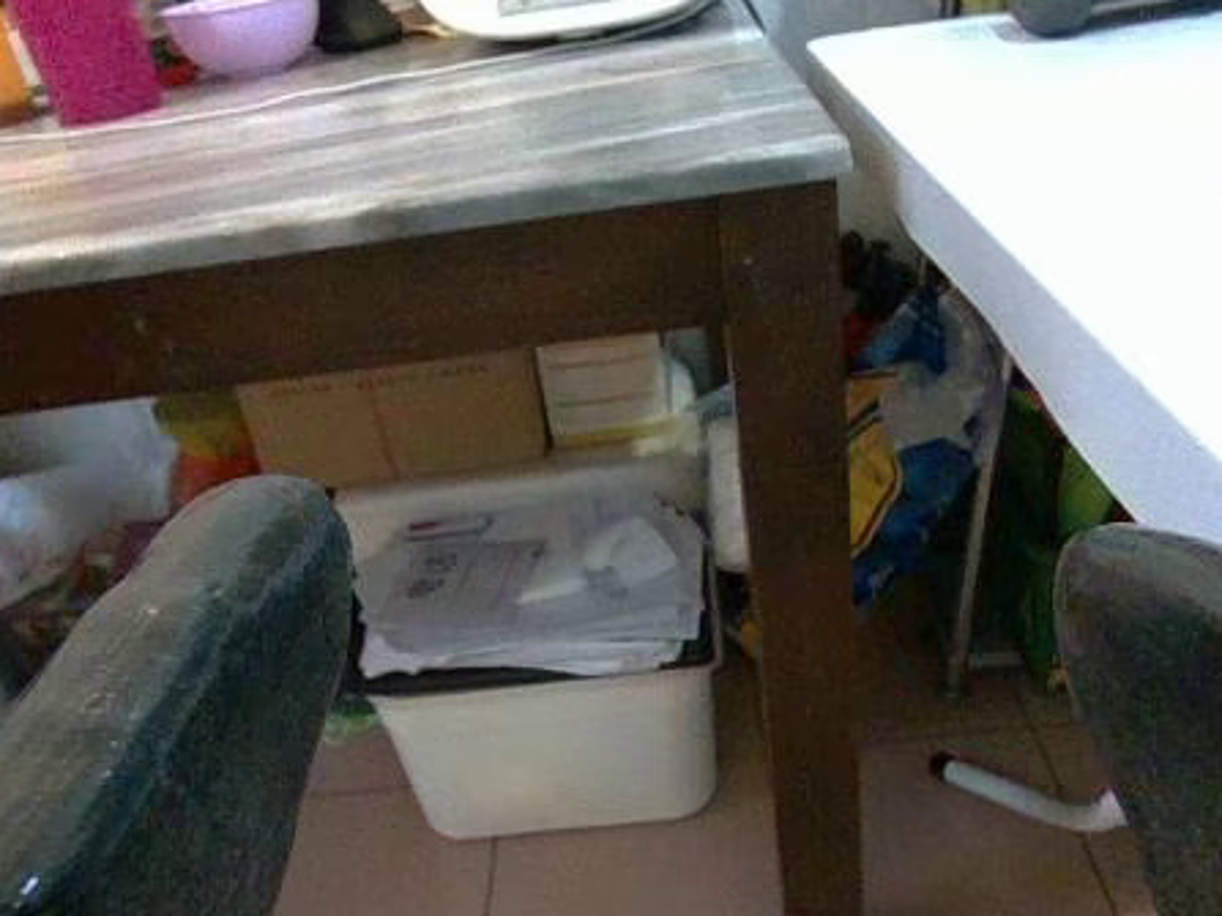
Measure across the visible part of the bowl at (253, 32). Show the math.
Real span ≈ 11.7 cm
Opposite edges: (178, 45), (315, 22)
Span in the image = sqrt((315 - 178)^2 + (45 - 22)^2) = 139 px
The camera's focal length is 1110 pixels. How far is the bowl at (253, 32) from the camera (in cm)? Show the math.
Depth = focal length * real span / span in the image = 1110 * 11.7 / 139 = 93.4 cm
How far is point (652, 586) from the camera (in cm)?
95.3
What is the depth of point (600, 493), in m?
1.072
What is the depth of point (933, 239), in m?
0.474
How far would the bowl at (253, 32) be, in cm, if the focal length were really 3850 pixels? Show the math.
Depth = focal length * real span / span in the image = 3850 * 11.7 / 139 = 324.1 cm
